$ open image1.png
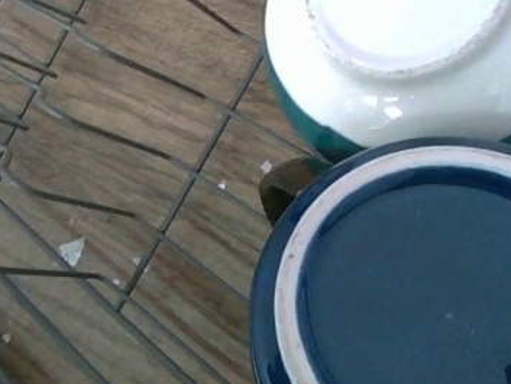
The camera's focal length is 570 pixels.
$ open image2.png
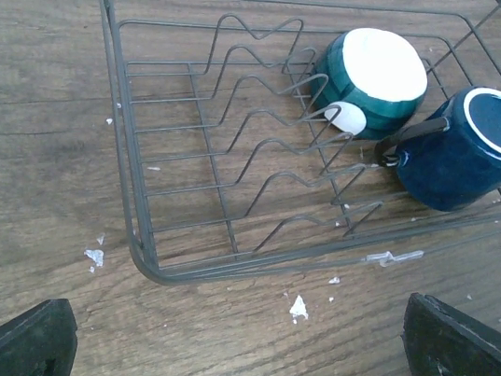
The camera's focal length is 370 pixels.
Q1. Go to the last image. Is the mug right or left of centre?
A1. Right.

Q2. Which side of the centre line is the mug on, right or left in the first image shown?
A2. Right.

